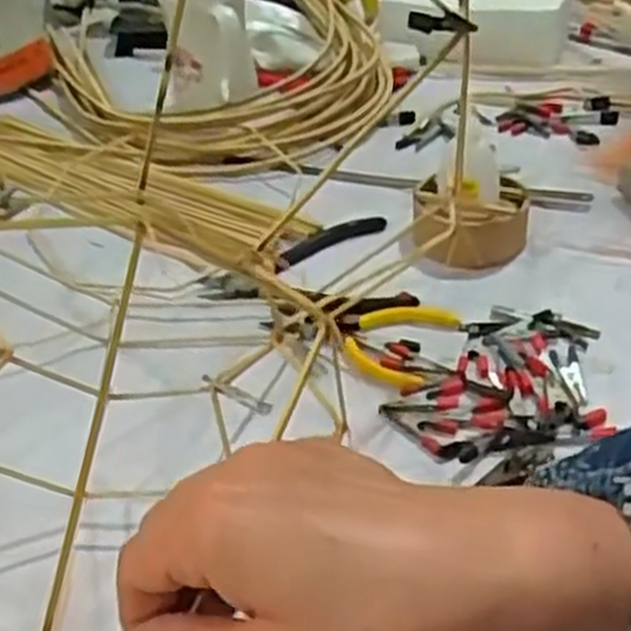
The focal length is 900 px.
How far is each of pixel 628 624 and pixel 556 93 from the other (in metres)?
0.66

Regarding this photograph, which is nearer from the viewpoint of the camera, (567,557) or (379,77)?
(567,557)

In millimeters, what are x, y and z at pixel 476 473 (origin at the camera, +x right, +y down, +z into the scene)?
(88, 87, 487)

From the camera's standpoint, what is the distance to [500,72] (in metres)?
0.89

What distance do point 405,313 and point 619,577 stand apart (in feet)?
1.17

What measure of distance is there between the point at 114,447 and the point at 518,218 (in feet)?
1.05

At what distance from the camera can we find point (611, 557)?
259mm

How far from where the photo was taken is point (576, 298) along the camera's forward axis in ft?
2.01

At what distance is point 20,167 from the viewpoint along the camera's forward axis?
784 mm

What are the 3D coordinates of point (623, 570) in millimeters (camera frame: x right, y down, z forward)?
(90, 75, 260)

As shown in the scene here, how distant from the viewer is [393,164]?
2.552 feet

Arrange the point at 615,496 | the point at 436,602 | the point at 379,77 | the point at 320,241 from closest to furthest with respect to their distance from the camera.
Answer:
1. the point at 436,602
2. the point at 615,496
3. the point at 320,241
4. the point at 379,77

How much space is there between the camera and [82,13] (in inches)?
41.54

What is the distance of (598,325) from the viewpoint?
0.58m

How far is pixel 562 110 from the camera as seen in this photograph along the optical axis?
810 mm

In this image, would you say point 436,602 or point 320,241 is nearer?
point 436,602

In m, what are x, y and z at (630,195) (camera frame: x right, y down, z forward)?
(0.241, -0.091, 0.695)

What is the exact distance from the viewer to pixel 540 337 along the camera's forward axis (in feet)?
1.89

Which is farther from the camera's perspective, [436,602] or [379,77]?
[379,77]

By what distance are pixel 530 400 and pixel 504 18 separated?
0.49m

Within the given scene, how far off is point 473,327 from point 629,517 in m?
0.32

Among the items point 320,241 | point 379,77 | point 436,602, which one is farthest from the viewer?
point 379,77

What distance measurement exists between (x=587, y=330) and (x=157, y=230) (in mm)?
331
